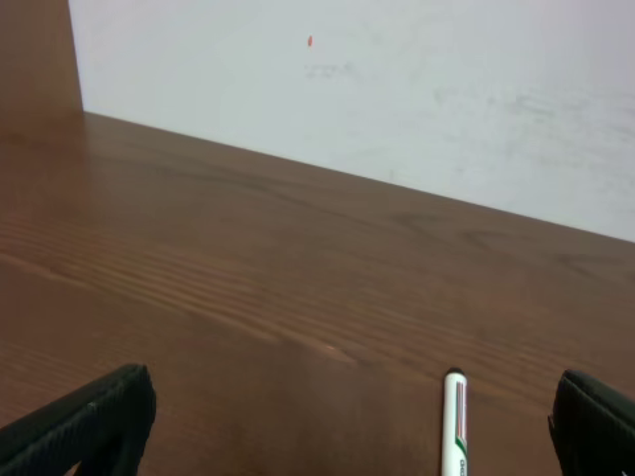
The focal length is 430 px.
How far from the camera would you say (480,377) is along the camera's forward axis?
325 millimetres

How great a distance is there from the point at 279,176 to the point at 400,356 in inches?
12.93

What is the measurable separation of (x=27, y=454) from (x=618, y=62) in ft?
2.00

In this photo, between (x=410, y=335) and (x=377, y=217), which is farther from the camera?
(x=377, y=217)

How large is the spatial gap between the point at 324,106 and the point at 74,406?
56.1 centimetres

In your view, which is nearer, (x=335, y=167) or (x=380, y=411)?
(x=380, y=411)

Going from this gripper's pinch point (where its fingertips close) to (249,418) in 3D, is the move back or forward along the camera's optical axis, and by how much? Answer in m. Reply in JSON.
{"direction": "forward", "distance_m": 0.179}

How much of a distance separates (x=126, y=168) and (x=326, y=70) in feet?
0.93

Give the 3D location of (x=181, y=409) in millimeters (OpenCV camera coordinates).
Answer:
(-84, 107, 274)

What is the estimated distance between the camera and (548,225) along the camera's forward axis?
56.8cm

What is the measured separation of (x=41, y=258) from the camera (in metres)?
0.38

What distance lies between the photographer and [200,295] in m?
0.37

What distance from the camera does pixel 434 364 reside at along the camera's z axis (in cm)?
33.1

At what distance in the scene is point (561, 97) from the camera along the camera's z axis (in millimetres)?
503

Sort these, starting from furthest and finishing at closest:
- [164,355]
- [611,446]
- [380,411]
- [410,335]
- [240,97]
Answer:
[240,97], [410,335], [164,355], [380,411], [611,446]

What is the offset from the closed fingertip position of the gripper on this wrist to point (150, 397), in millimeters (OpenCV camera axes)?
(-44, 2, 5)

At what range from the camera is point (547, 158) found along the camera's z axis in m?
0.54

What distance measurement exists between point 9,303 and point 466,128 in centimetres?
51.4

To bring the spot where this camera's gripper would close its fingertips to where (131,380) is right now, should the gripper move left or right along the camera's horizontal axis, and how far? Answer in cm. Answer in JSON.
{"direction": "left", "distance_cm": 4.4}

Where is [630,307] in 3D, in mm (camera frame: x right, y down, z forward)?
(331, 74, 428)

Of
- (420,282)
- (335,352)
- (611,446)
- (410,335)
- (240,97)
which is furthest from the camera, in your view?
(240,97)

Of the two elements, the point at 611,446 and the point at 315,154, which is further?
the point at 315,154

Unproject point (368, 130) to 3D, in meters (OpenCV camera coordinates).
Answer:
(0.071, -0.149, 0.591)

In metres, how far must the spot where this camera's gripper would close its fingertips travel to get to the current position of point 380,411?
0.21

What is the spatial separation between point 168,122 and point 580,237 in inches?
24.25

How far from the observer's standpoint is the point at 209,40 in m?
0.59

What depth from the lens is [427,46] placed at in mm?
522
